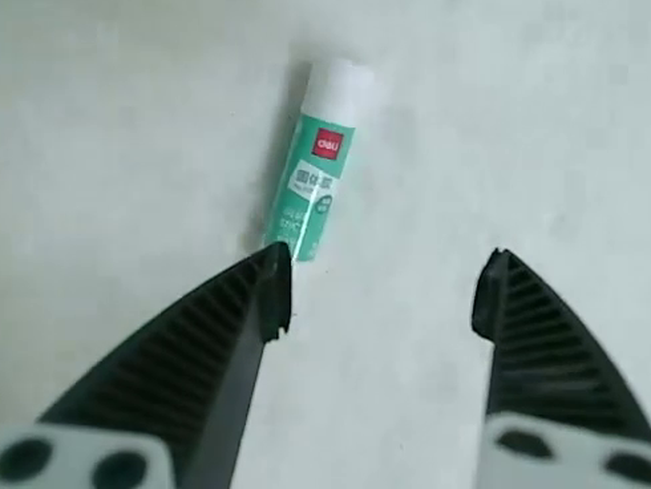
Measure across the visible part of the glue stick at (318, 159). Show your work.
Actual size ~ 2.0 cm
Edge pixels: (290, 150), (343, 167)
Size in pixels = sqrt((343 - 290)**2 + (167 - 150)**2) = 56 px
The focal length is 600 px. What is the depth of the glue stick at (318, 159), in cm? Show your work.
Depth = focal length * actual size / size in pixels = 600 * 2.0 / 56 = 21.4 cm
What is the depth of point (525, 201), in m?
0.229
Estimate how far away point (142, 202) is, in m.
0.221
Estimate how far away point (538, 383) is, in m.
0.093
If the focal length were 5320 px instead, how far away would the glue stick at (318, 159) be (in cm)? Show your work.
Depth = focal length * actual size / size in pixels = 5320 * 2.0 / 56 = 190.0 cm
